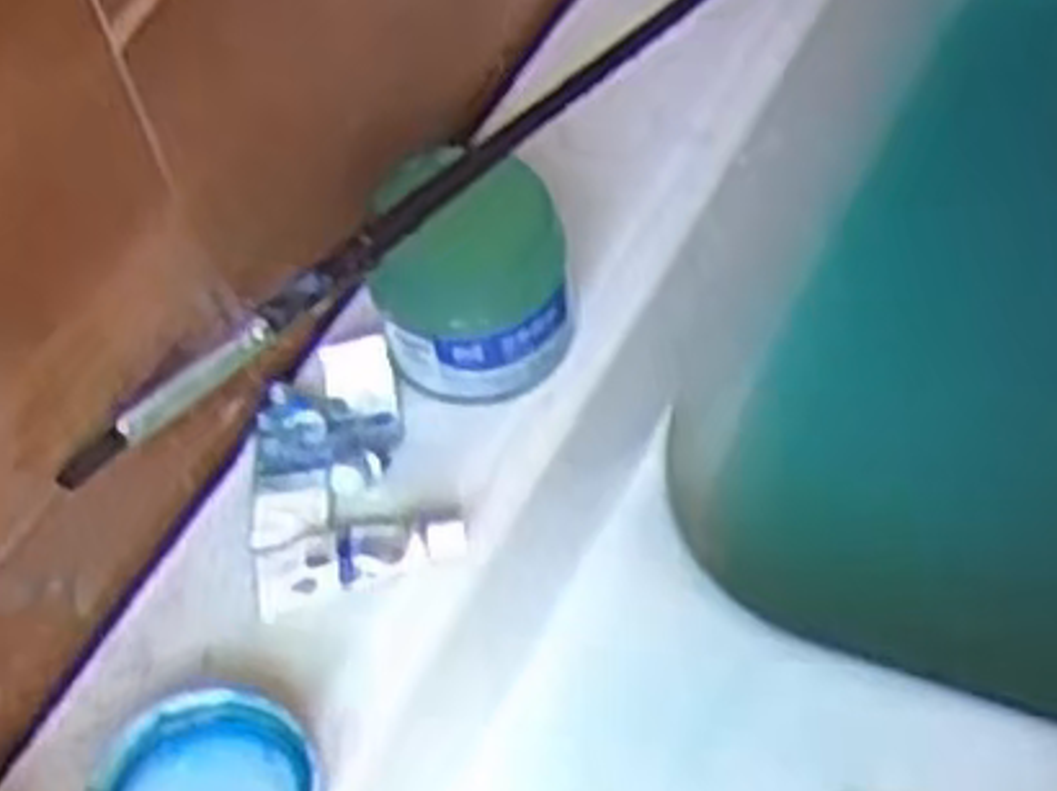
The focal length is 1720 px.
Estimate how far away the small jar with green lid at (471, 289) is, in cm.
49.5
